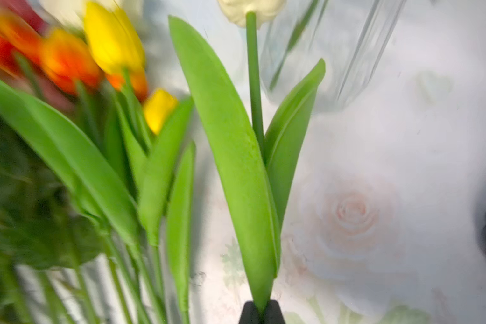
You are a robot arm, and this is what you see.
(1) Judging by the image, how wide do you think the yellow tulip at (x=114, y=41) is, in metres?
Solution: 0.034 m
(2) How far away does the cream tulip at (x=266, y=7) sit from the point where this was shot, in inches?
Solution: 4.2 in
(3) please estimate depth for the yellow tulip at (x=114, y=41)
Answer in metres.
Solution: 0.156 m
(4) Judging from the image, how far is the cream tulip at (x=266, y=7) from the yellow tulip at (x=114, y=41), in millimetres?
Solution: 120 mm
